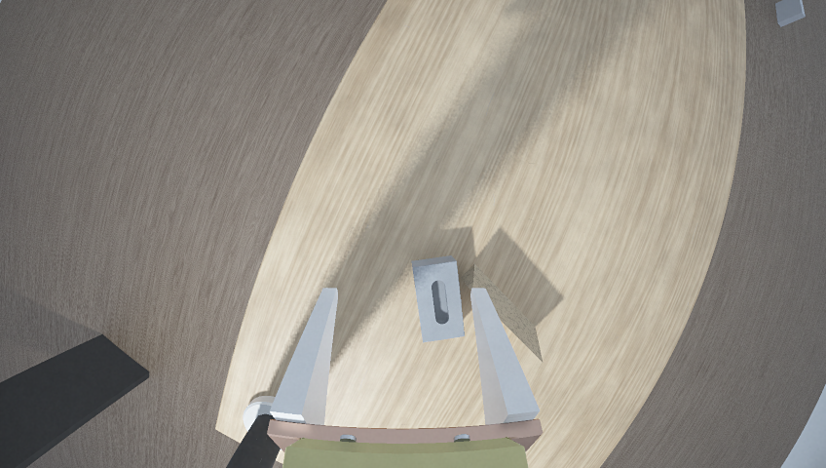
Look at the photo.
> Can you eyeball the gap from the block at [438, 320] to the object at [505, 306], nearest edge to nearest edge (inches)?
0.3 in
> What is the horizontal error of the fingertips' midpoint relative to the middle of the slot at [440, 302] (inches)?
3.0 in
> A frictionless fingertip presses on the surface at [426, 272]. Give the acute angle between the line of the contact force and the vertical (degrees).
0 deg
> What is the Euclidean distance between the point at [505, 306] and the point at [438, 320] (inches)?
3.1 in
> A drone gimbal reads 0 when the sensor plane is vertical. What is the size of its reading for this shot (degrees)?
85 deg
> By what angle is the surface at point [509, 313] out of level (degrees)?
72 deg
